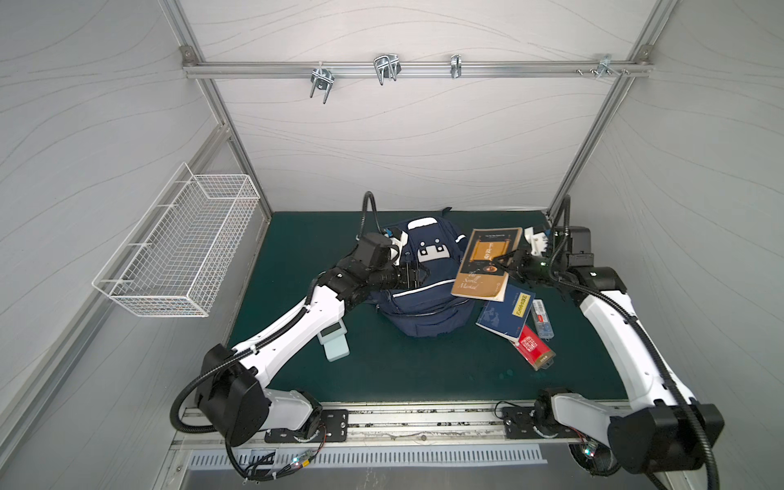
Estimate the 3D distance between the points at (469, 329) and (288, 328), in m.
0.617
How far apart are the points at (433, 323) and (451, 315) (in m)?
0.063
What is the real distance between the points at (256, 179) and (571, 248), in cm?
105.5
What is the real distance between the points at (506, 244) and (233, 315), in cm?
89.7
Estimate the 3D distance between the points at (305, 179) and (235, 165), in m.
0.236
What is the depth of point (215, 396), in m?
0.435
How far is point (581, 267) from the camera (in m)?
0.562
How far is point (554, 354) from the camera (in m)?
0.869
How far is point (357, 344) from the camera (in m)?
0.887
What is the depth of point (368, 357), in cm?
86.6
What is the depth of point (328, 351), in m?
0.854
